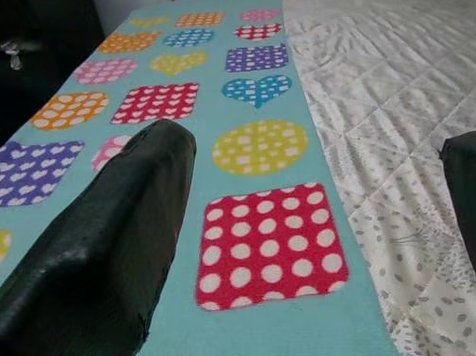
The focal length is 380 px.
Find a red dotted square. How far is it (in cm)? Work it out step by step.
Pixel: (271, 248)
Edges: (201, 256), (338, 235)
Apparent size = √((338 - 201)² + (256 - 235)²) = 139 px
Physical size ≈ 13.3 cm
Distance = focal length × physical size / apparent size = 380 × 13.3 / 139 = 36.4 cm
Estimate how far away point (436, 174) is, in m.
0.445
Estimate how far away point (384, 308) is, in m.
0.309
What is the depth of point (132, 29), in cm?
103.6
